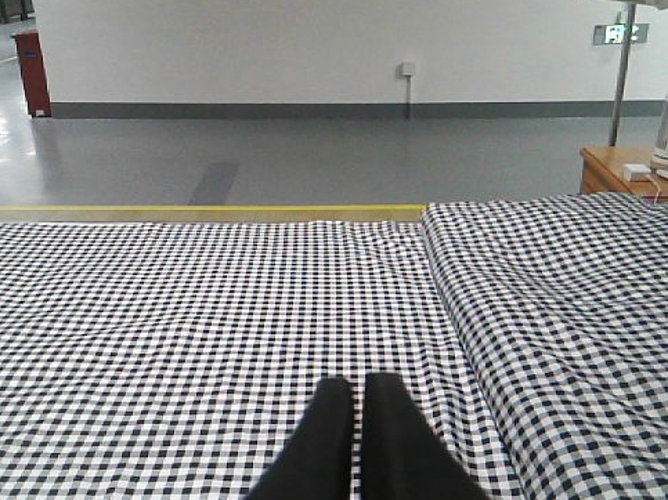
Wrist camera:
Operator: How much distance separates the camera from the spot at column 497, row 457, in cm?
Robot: 77.1 cm.
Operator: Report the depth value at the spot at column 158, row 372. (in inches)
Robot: 37.6 in.
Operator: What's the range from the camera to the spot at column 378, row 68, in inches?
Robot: 172.0 in.
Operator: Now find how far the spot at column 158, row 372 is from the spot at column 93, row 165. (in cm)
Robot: 293.2 cm.
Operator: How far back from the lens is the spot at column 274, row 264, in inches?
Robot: 50.2 in.
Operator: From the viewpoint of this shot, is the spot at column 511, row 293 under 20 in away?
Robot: Nope.
